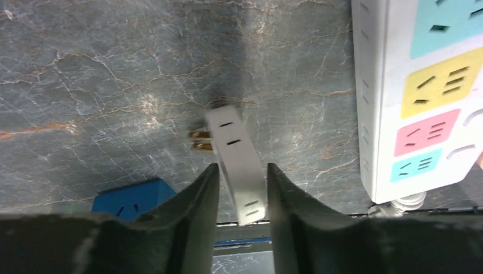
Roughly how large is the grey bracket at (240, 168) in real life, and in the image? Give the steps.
Actual size ~ 6.7 cm
Edge pixels: (220, 107), (258, 220)
Size in pixels = sqrt((258 - 220)**2 + (220 - 107)**2) = 119 px
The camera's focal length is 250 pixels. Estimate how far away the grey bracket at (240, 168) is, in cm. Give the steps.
Depth = focal length * actual size / size in pixels = 250 * 6.7 / 119 = 14.1 cm
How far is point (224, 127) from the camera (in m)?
0.140
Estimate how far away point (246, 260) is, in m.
0.417
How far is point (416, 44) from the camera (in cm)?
9.7
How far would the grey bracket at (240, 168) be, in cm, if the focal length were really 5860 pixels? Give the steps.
Depth = focal length * actual size / size in pixels = 5860 * 6.7 / 119 = 329.9 cm
